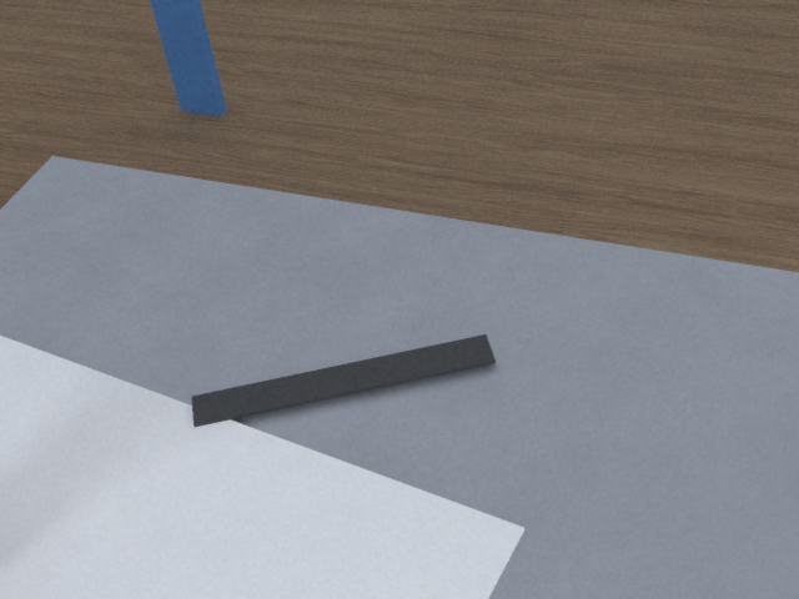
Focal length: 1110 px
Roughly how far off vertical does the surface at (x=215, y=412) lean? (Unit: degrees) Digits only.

89

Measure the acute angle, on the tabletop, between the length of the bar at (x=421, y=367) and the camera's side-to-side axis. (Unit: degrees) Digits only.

11

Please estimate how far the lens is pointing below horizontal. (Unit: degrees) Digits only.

43

